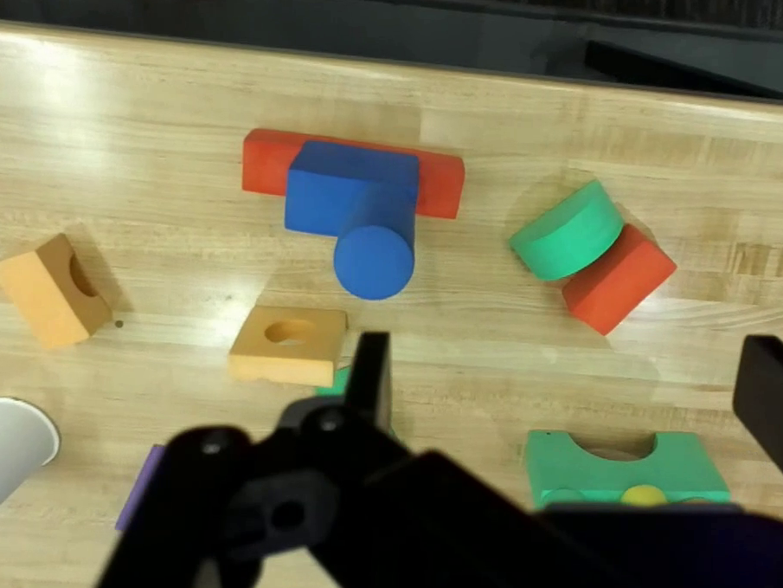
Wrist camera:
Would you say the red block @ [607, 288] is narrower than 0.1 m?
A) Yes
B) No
A)
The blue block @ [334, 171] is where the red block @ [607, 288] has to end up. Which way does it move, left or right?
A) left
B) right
A)
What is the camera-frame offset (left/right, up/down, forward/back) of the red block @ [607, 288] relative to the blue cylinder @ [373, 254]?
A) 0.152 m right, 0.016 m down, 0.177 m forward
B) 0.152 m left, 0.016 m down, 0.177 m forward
A)
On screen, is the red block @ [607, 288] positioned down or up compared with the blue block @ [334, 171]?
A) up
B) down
B)
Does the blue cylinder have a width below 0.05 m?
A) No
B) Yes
B)
